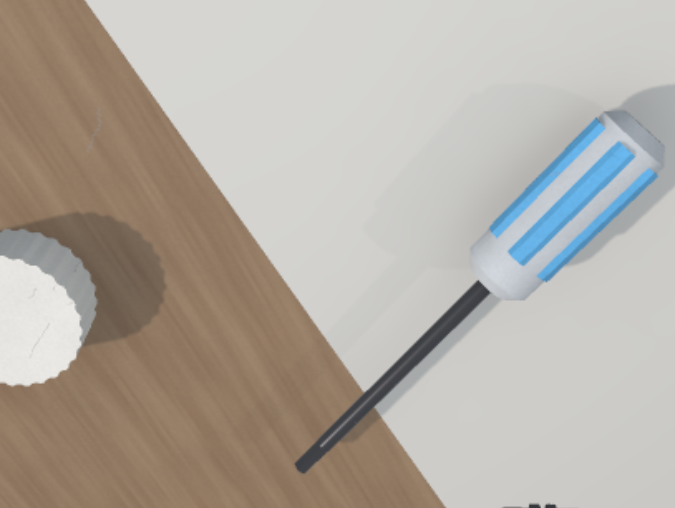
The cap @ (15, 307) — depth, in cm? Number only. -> 20.3
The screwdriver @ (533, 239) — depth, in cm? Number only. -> 19.2
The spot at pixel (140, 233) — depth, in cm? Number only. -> 21.1
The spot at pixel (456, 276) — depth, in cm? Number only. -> 21.6
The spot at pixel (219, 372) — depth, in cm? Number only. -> 22.8
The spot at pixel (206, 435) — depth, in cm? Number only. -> 23.7
